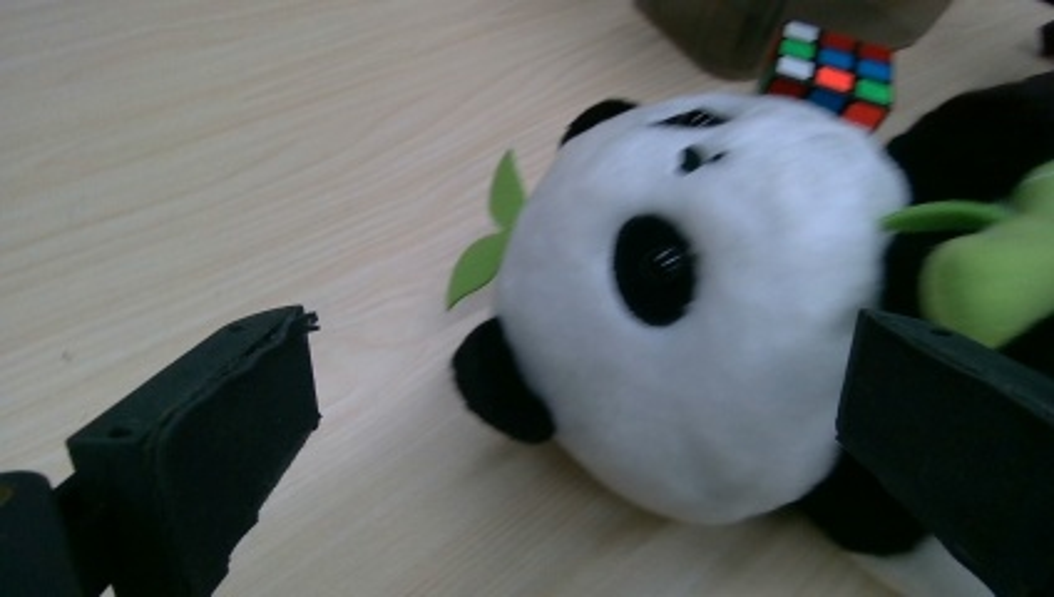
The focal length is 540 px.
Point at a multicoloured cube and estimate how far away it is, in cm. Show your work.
Position in the image: (831, 68)
Edge pixels: (776, 53), (891, 93)
Apparent span = √((891 - 776)² + (93 - 53)²) = 122 px
True span ≈ 5.5 cm
Depth = focal length · true span / apparent span = 540 · 5.5 / 122 = 24.3 cm
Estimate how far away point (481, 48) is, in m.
0.346
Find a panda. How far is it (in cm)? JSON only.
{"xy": [704, 254], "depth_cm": 12.9}
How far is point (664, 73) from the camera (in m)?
0.348
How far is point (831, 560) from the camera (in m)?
0.183
